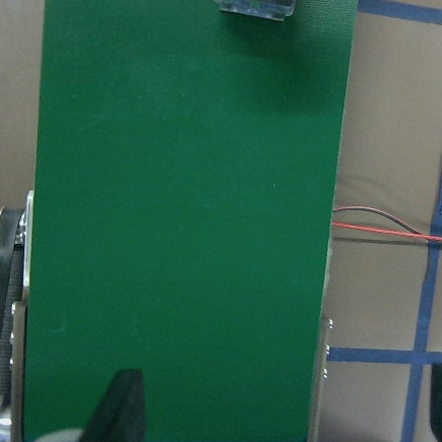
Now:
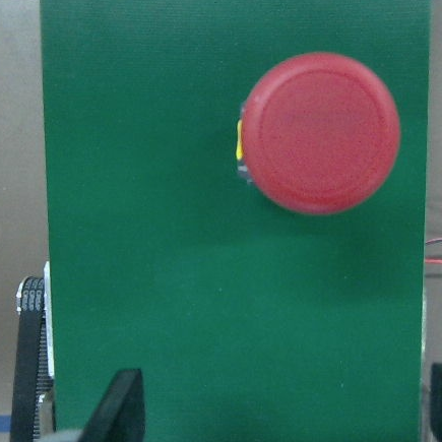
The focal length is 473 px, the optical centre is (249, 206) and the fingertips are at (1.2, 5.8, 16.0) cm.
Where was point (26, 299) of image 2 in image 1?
[2, 233]
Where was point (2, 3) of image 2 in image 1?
out of view
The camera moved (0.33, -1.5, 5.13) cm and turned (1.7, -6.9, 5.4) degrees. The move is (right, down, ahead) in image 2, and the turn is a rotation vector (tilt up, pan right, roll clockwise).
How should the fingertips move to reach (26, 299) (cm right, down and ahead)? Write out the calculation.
Same point in image 1: (2, 233)
Lens distortion: small
With the camera's turn undone = (2, 233) rotated by (-1.7, 6.9, -5.4) degrees = (74, 265)
Shift in x = 74 − 26 = 48 px
Pixels from centre = 74 − 249 = -175 px
Depth = (focal length × move right − pixels from centre × move ahead) ÷ shift = (473 × 0.33 − (-175) × 5.13) ÷ 48 = (156.09 − (-897.75)) ÷ 48 = 1053.84 ÷ 48 = 22.0 cm
Right of the camera = (x − centre x) × depth ÷ focal length = (26 − 249) × 22.0 ÷ 473 = -10.4 cm
Down from the camera = (y − centre y) × depth ÷ focal length = (299 − 206) × 22.0 ÷ 473 = 4.3 cm
Offset = (right, down, depth) − fingertips = (-10.4, 4.3, 22.0) − (1.2, 5.8, 16.0) = (-11.6, -1.5, 6.0) cm
Between the fingers? no
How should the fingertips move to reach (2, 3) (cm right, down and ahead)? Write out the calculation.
Same point in image 1: out of view, so can't triangulate
Depth ≈ 24.8 cm
Right of the camera = (x − centre x) × depth ÷ focal length = (2 − 249) × 24.8 ÷ 473 = -13.0 cm
Down from the camera = (y − centre y) × depth ÷ focal length = (3 − 206) × 24.8 ÷ 473 = -10.6 cm
Offset = (right, down, depth) − fingertips = (-13.0, -10.6, 24.8) − (1.2, 5.8, 16.0) = (-14.2, -16.4, 8.8) cm
Between the fingers? no
